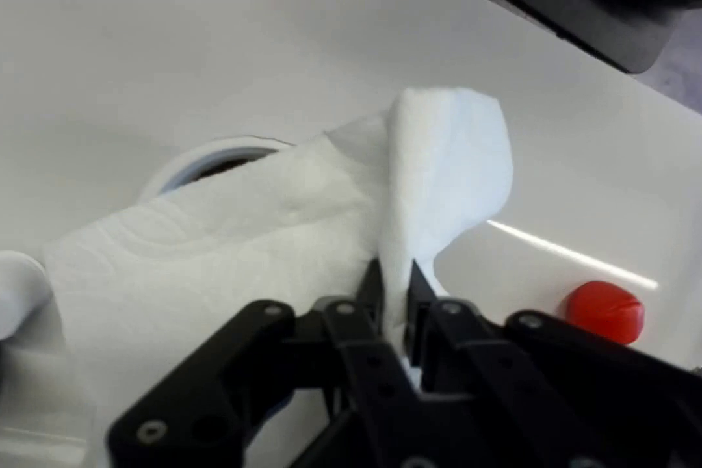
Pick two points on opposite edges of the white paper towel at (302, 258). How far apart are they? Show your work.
Actual span ≈ 17.0 cm
Opposite edges: (74, 355), (511, 170)
Span in pixels = √((511 − 74)² + (355 − 170)²) = 475 px
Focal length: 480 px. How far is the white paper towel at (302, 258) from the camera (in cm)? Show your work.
Distance from the camera = focal length × actual span / span in pixels = 480 × 17.0 / 475 = 17.2 cm
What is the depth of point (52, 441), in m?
0.392
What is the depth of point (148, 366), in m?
0.167
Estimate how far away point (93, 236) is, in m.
0.172
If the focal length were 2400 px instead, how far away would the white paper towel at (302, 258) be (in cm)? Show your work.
Distance from the camera = focal length × actual span / span in pixels = 2400 × 17.0 / 475 = 85.9 cm
